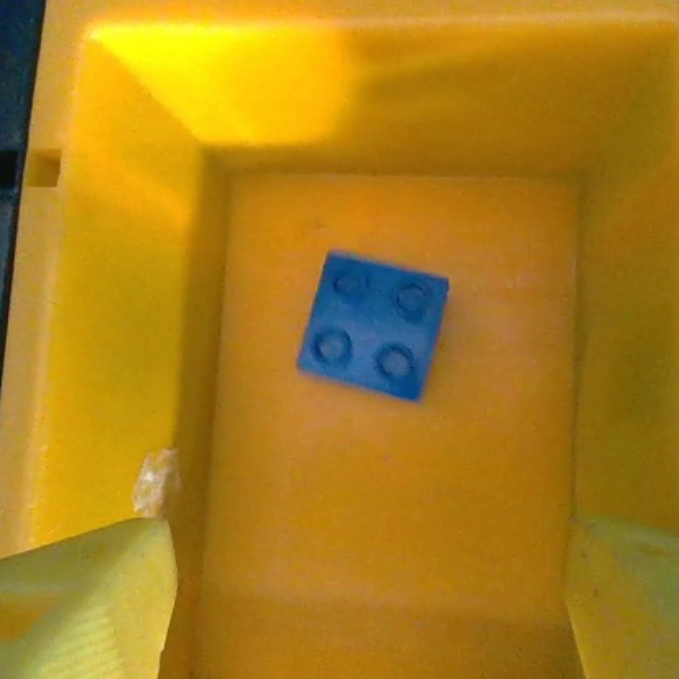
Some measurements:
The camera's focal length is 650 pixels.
- Is the yellow bin @ column 637, row 321 farther from the left or right edge of the photo?
- left
- Which way should the camera pan to push the yellow bin @ column 637, row 321 further from the centre of the view, right or left?
- left
